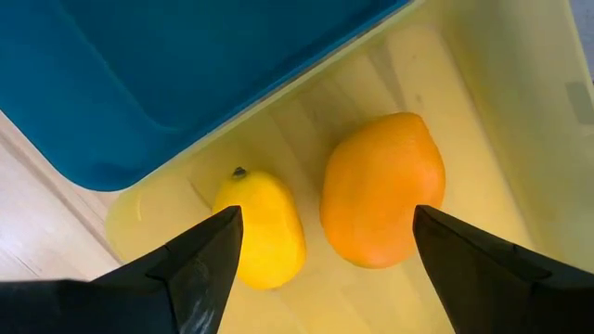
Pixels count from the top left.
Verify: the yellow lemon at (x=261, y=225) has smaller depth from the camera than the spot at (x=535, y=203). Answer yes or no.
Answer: yes
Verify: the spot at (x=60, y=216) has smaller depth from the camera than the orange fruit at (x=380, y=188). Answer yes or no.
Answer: no
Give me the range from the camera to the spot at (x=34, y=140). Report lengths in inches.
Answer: The spot at (x=34, y=140) lies at roughly 4.0 inches from the camera.
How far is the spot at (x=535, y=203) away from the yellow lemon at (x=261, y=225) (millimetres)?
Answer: The estimated distance from the yellow lemon at (x=261, y=225) to the spot at (x=535, y=203) is 169 millimetres.
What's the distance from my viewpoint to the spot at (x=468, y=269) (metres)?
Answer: The spot at (x=468, y=269) has a depth from the camera of 0.077 metres.
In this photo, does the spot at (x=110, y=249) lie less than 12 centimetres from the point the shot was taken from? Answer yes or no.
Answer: no
